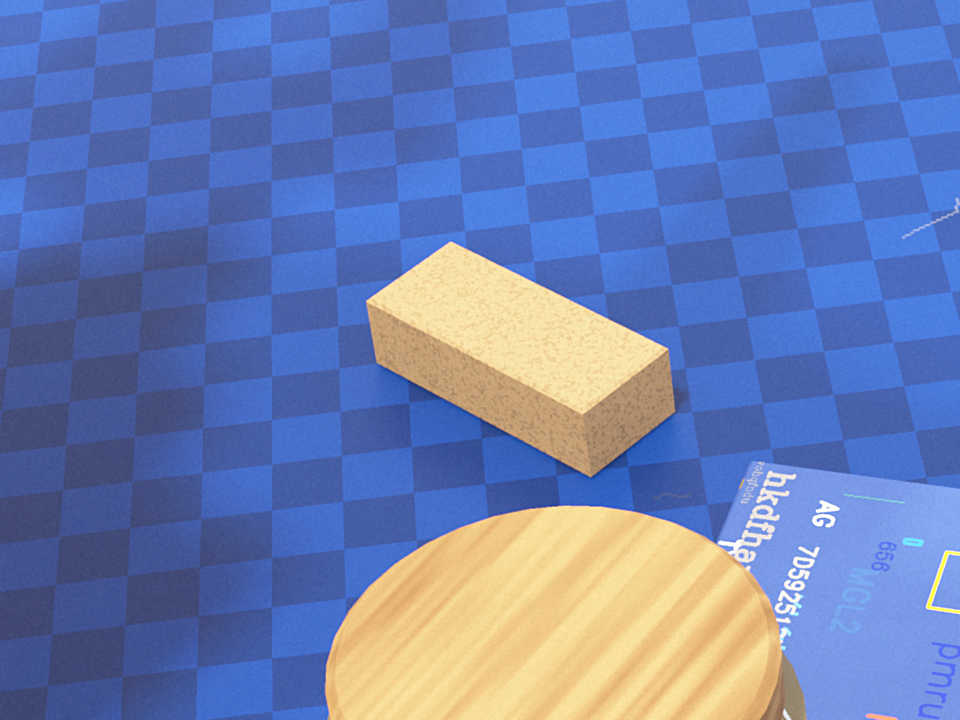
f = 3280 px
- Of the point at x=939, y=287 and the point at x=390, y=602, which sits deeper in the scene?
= point at x=939, y=287
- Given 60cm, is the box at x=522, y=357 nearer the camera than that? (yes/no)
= No
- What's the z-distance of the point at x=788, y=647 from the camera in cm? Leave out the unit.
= 67.6
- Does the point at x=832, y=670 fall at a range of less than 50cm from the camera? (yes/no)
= No
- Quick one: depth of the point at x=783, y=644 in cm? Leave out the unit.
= 67.7
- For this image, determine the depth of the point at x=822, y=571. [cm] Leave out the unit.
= 69.2
